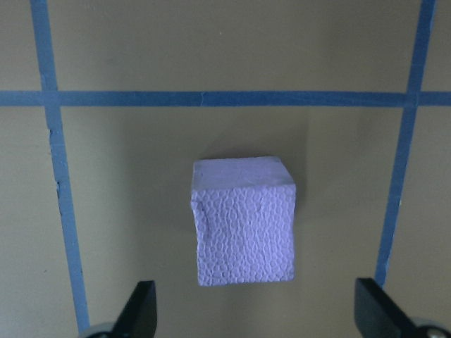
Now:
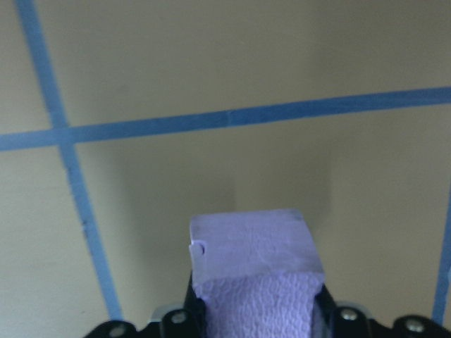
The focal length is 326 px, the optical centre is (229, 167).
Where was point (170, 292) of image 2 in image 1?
[132, 259]
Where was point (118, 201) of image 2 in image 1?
[93, 164]
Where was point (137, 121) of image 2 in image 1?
[119, 92]
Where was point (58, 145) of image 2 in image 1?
[45, 106]
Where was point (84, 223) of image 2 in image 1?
[58, 183]
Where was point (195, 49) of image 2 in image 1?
[178, 35]
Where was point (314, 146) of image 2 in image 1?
[275, 133]
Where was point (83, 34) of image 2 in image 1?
[81, 9]
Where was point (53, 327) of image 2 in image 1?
[14, 284]
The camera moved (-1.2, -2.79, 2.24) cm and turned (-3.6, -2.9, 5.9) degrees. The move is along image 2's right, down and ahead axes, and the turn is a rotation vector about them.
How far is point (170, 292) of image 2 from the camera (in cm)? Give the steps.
Same point in image 1: (132, 259)
Lens distortion: small
With the camera's turn undone = (132, 259) rotated by (3.6, 2.9, -5.9) degrees = (160, 245)
Parallax in y = 245 - 292 = -47 px
Pixels from centre = 245 - 167 = 78 px
Depth = (focal length * move down - pixels from centre * move ahead) / parallax = (326 * (-2.79) - 78 * 2.24) / (-47) = (-909.54 - 174.72) / (-47) = -1084.26 / (-47) = 23.1 cm
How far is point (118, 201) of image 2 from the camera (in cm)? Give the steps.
Same point in image 1: (93, 164)
Lens distortion: small
With the camera's turn undone = (93, 164) rotated by (3.6, 2.9, -5.9) degrees = (111, 157)
Parallax in y = 157 - 201 = -44 px
Pixels from centre = 157 - 167 = -10 px
Depth = (focal length * move down - pixels from centre * move ahead) / parallax = (326 * (-2.79) - (-10) * 2.24) / (-44) = (-909.54 - (-22.4)) / (-44) = -887.14 / (-44) = 20.2 cm
